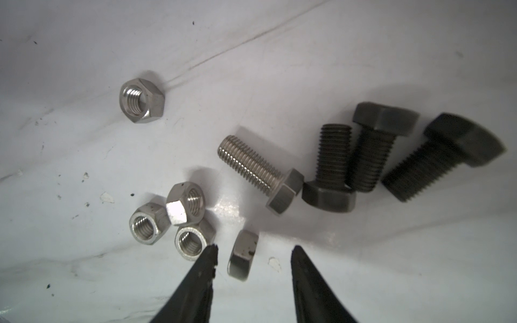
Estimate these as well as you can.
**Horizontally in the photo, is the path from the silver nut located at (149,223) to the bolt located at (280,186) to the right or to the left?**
right

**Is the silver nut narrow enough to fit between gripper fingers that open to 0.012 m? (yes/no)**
no

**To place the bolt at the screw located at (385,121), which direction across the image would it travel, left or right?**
right

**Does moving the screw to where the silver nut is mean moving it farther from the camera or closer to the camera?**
farther

